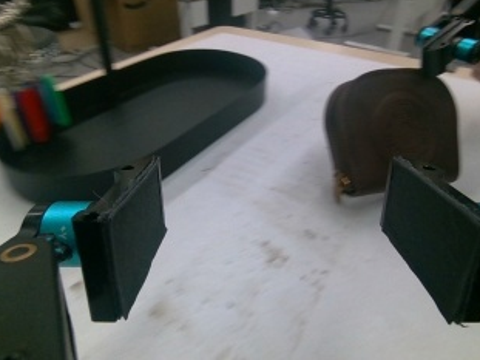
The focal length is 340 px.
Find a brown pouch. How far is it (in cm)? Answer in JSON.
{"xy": [389, 108], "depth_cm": 22.9}
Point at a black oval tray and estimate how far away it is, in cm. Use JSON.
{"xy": [156, 108], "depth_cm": 36.9}
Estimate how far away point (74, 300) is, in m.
0.184
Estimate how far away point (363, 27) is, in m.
3.052
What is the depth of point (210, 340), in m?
0.167
